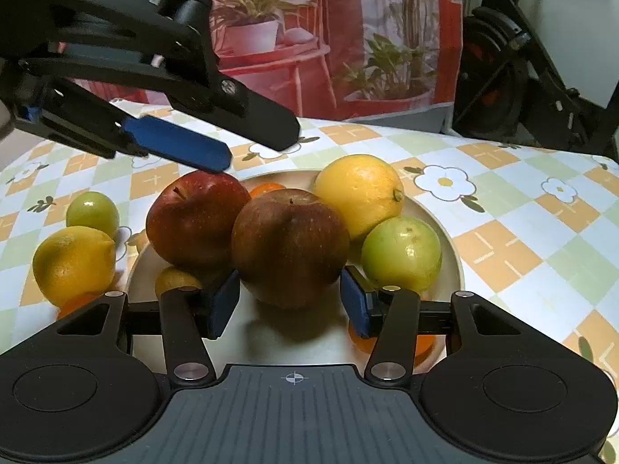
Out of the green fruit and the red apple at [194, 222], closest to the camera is the red apple.
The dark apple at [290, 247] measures 4.8 cm across.
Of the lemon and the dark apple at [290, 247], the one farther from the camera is the lemon.
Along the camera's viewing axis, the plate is 17.0 cm out.
